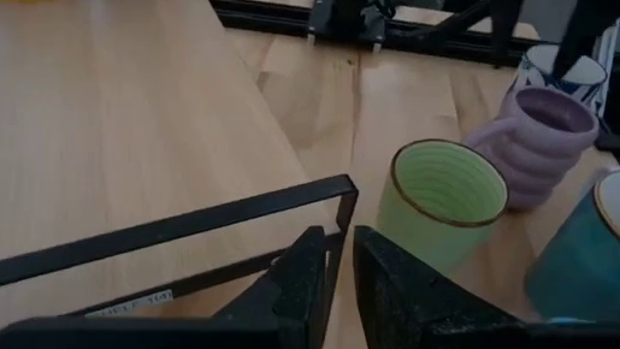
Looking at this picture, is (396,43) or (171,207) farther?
(396,43)

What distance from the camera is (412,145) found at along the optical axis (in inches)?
12.25

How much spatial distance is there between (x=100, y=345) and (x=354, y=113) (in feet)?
1.612

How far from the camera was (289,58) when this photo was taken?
0.593 metres

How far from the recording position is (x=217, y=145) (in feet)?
0.751

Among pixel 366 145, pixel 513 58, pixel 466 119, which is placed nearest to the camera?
pixel 366 145

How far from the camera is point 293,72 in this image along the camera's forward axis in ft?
1.859

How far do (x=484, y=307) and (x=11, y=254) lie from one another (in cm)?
18.8

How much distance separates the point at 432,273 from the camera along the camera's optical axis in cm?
7.6

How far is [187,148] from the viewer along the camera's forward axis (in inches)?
8.80

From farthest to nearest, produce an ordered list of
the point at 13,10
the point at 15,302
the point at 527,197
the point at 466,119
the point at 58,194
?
the point at 466,119 → the point at 527,197 → the point at 13,10 → the point at 58,194 → the point at 15,302

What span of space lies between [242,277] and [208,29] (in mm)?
228

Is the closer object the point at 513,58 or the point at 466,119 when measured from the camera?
the point at 466,119

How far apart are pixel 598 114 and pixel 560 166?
0.281 meters

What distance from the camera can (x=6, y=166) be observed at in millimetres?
201

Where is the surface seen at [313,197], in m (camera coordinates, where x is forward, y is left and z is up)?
(0.165, -0.001, -0.010)

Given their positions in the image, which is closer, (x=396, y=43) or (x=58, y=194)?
(x=58, y=194)

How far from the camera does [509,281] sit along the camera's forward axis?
355mm

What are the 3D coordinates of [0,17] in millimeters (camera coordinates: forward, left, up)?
(320, 255, 130)

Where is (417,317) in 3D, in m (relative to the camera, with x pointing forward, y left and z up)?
(0.062, -0.017, -0.023)

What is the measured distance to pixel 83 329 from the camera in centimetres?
3.4

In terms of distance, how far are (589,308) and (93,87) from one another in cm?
38.9

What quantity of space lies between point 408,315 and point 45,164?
0.693 ft
